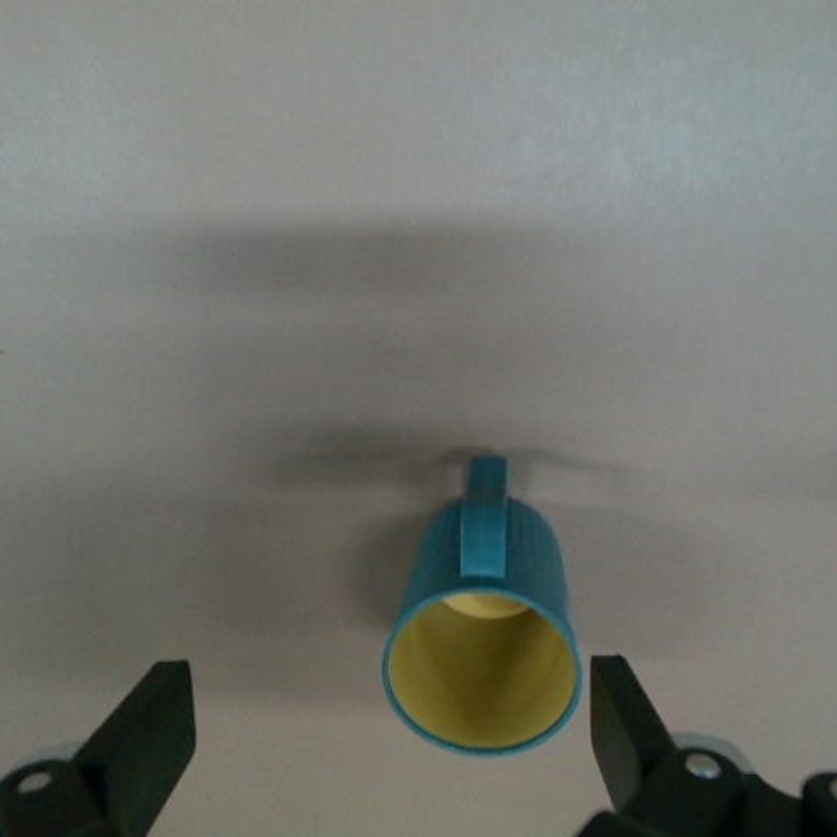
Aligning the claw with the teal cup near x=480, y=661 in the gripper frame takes 33 mm right and 83 mm down.
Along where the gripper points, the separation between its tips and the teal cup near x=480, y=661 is 171 mm.
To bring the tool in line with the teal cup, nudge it right.
